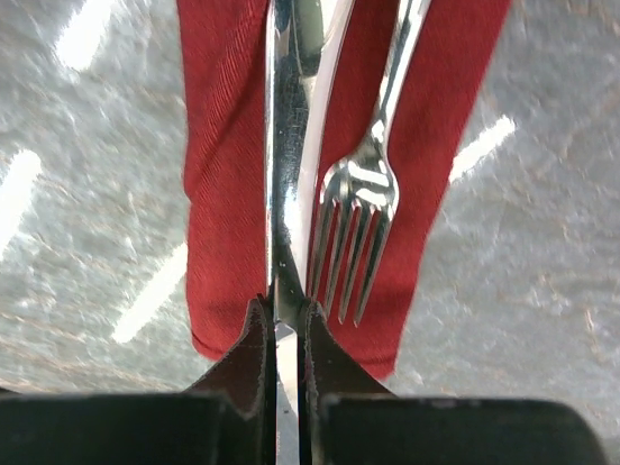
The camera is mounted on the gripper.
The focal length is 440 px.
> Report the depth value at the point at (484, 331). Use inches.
8.8 inches
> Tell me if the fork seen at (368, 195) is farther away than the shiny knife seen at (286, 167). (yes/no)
yes
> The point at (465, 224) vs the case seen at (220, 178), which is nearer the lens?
the case seen at (220, 178)
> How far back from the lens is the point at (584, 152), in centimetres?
16.3 centimetres
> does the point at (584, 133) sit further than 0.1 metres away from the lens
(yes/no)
yes
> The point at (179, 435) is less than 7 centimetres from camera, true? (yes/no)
yes
